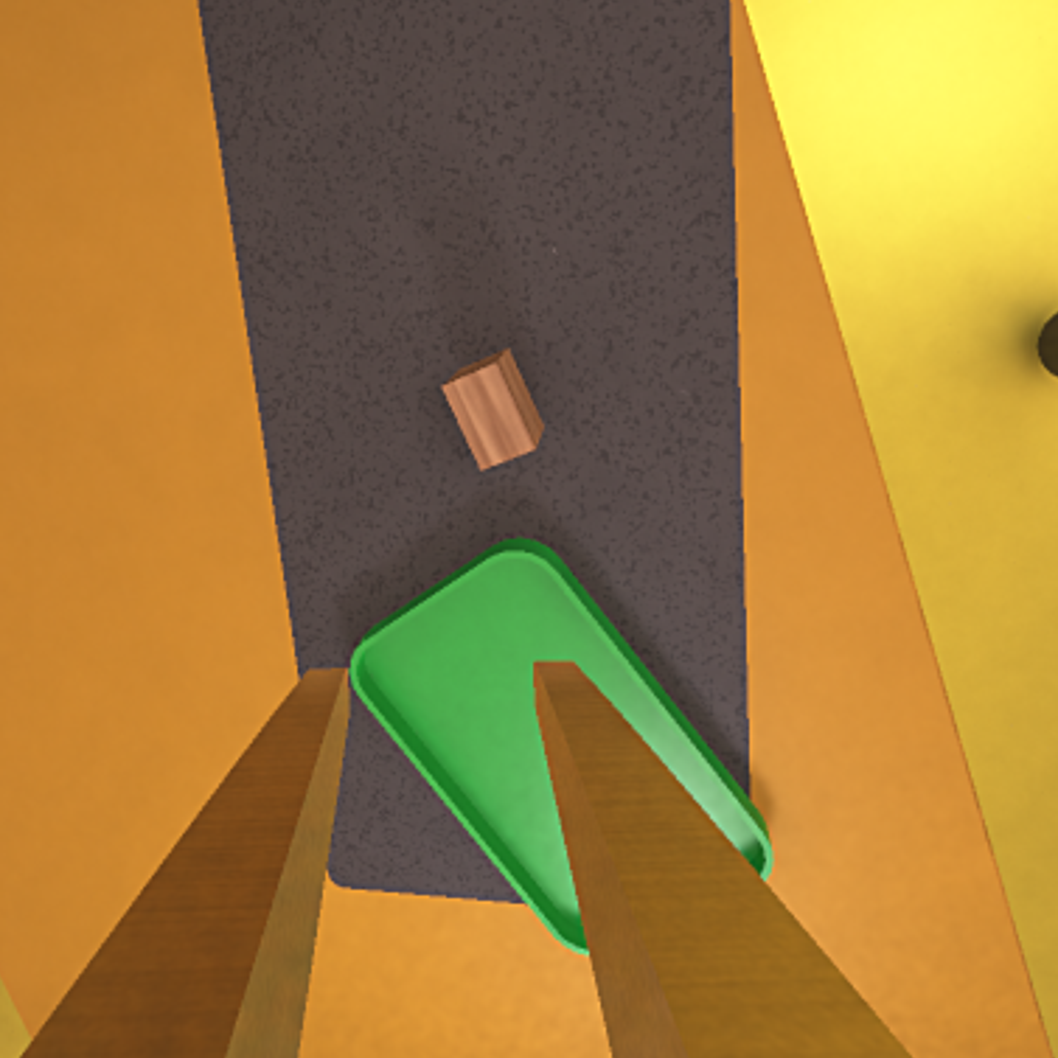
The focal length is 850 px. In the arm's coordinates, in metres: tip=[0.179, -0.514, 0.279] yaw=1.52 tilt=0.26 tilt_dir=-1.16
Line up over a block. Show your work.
Block: pixel (495, 411)
Spot straight below the gripper: (574, 341)
Error right in the picture ≈ -0.035 m
Error up in the picture ≈ -0.027 m
Picture right, in the arm's axes = (cos(yaw), sin(yaw)) = (cos(1.52), sin(1.52)) = (0.051, 0.999)
Picture up, in the arm's axes = (-sin(yaw), cos(yaw)) = (-0.999, 0.051)
Move = error right · picture right + error up · picture up = -0.035 · (0.051, 0.999) + (-0.027) · (-0.999, 0.051) = (0.025, -0.036) m
New position = tip + move = (0.179, -0.514) + (0.025, -0.036) = (0.204, -0.550) m
Length of the move = √(0.025² + (-0.036)²) = 0.044 m
Already lined up (within 0.02 m)? 0.044 ≥ 0.02, so no
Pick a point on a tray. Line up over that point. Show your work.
Tray: pixel (484, 722)
Spot straight below the gripper: (574, 341)
Error right in the picture ≈ -0.049 m
Error up in the picture ≈ -0.220 m
Picture right, in the arm's axes = (cos(yaw), sin(yaw)) = (cos(1.52), sin(1.52)) = (0.051, 0.999)
Picture up, in the arm's axes = (-sin(yaw), cos(yaw)) = (-0.999, 0.051)
Move = error right · picture right + error up · picture up = -0.049 · (0.051, 0.999) + (-0.220) · (-0.999, 0.051) = (0.217, -0.060) m
New position = tip + move = (0.179, -0.514) + (0.217, -0.060) = (0.396, -0.574) m
Length of the move = √(0.217² + (-0.060)²) = 0.225 m
Already lined up (within 0.02 m)? 0.225 ≥ 0.02, so no
